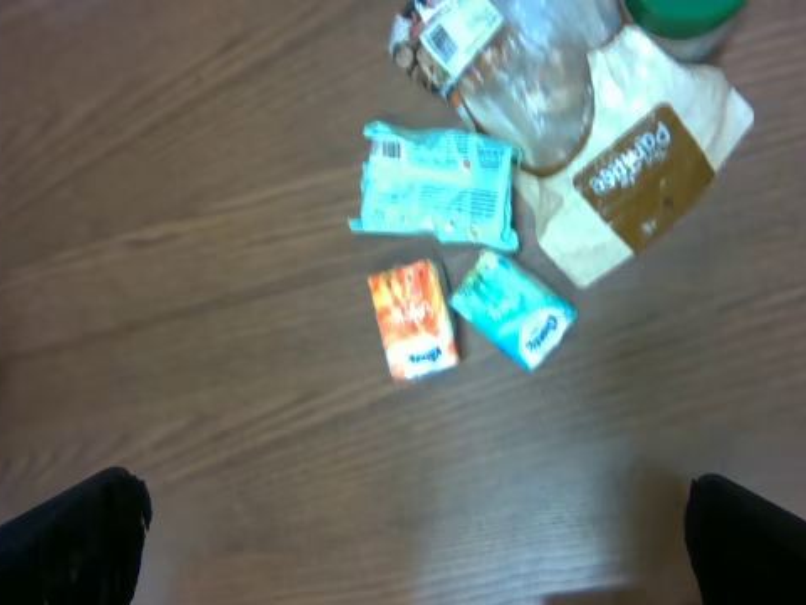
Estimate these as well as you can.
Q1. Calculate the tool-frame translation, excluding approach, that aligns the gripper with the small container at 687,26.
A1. right by 13.4 centimeters and up by 8.4 centimeters

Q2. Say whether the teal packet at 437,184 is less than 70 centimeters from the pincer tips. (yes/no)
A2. yes

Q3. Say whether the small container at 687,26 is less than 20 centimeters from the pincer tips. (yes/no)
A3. no

